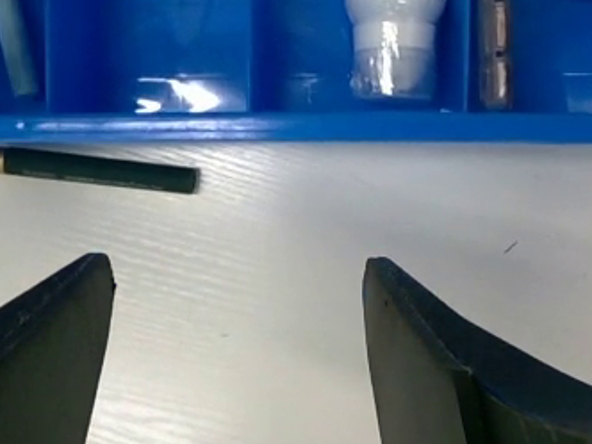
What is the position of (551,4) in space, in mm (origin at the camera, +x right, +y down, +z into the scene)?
(114, -97, 311)

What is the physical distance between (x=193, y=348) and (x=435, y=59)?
0.176 meters

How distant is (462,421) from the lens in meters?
0.077

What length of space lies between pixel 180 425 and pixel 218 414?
0.065 feet

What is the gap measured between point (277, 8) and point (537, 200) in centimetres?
14.9

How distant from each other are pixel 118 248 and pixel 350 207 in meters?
0.114

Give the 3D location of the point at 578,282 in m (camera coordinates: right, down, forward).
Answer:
(0.129, 0.027, 0.328)

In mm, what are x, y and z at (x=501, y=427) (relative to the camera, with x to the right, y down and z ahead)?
(19, 19, 68)

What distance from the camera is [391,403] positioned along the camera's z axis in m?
0.119

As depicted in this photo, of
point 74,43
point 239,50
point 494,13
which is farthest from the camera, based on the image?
point 239,50

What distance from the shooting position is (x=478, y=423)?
0.243ft

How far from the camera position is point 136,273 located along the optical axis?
1.116 ft

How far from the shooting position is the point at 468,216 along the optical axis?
32.8 centimetres

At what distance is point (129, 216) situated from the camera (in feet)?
1.107

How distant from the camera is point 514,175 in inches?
12.79

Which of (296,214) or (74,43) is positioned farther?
(296,214)

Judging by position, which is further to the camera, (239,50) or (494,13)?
(239,50)

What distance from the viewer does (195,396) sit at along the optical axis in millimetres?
345

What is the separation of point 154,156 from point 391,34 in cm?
12.7

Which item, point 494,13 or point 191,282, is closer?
point 494,13

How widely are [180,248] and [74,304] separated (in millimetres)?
216

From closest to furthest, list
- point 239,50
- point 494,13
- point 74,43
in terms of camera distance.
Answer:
1. point 494,13
2. point 74,43
3. point 239,50

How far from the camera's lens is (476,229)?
1.078 feet
